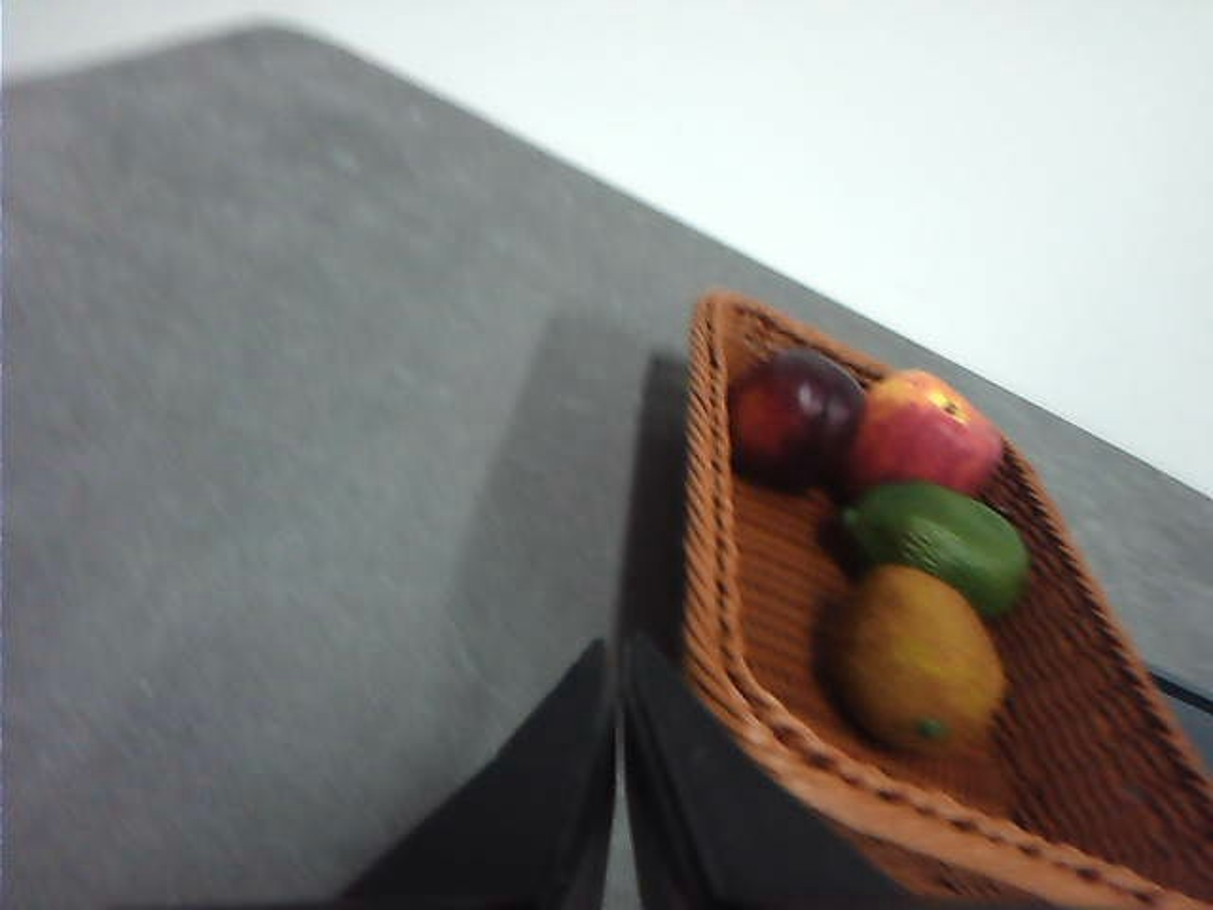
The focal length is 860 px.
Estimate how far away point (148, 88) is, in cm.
44.8
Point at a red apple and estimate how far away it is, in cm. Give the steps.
Location: (920, 431)
Edges: (860, 430), (1000, 433)
Size in the image = √((1000 - 860)² + (433 - 430)²) = 140 px
Real size ≈ 6.5 cm
Depth = focal length × real size / size in the image = 860 × 6.5 / 140 = 39.9 cm
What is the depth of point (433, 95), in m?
0.670
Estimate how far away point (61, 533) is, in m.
0.229
